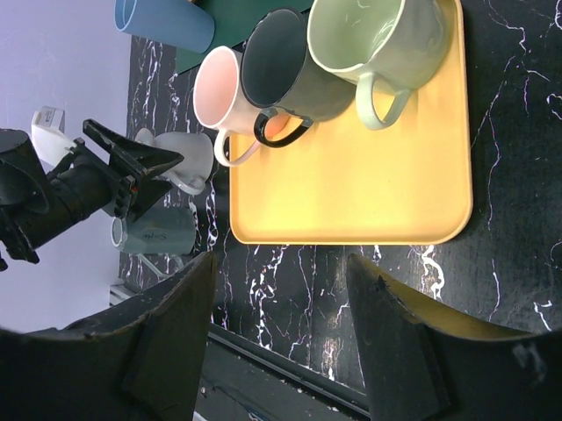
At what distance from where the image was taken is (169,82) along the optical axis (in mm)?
649

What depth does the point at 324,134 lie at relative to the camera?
378 millimetres

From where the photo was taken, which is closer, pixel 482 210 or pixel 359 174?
pixel 482 210

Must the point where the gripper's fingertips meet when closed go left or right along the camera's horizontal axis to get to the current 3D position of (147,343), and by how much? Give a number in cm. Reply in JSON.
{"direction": "left", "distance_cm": 2.8}

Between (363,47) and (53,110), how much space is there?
381 mm

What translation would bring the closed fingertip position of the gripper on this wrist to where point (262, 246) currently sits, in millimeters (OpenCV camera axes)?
(-26, 23, 298)

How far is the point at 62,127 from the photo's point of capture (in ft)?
1.41

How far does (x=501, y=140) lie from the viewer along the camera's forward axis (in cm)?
26.0

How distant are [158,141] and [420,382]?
1.613 ft

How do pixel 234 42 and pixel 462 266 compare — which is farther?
pixel 234 42

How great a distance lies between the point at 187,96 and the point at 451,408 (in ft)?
2.04

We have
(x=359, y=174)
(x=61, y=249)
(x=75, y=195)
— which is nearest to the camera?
(x=359, y=174)

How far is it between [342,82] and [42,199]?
12.63 inches

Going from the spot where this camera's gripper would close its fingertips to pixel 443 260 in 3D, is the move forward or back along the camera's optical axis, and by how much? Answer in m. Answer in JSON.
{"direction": "forward", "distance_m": 0.138}

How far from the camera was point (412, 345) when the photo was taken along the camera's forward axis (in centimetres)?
7.2

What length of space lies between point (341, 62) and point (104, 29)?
0.74 meters

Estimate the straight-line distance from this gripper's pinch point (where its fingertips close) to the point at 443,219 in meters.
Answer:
0.19

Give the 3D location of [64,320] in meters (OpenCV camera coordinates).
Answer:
(-0.490, 0.237, 0.758)

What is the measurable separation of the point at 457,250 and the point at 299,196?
18.1 cm

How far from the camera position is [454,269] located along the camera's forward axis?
281 millimetres

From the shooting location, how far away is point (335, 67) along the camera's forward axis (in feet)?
0.91

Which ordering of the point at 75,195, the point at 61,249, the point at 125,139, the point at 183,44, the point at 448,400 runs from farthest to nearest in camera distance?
the point at 61,249
the point at 183,44
the point at 125,139
the point at 75,195
the point at 448,400

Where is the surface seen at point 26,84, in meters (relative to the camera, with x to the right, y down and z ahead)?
(-0.522, -0.263, 0.688)

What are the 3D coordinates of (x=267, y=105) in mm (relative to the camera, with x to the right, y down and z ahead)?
(-16, -101, 320)

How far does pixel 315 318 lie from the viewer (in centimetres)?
38.2

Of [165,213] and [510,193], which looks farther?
[165,213]

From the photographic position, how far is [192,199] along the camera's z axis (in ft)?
1.89
